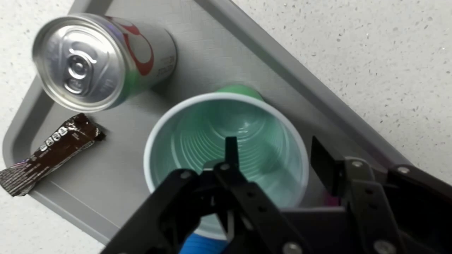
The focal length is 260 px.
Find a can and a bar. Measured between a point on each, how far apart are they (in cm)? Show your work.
Can: pixel (109, 63), depth ≈ 14.3 cm
Bar: pixel (53, 152), depth ≈ 25.9 cm
Gap in the image plane ≈ 12.5 cm
Depth gap = 25.9 - 14.3 = 11.6 cm
Distance = √(gap in the image plane² + depth gap²) = √(12.5² + 11.6²) = 17.1 cm
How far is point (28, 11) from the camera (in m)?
0.243
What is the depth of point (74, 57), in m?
0.142
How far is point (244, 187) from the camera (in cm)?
10.1
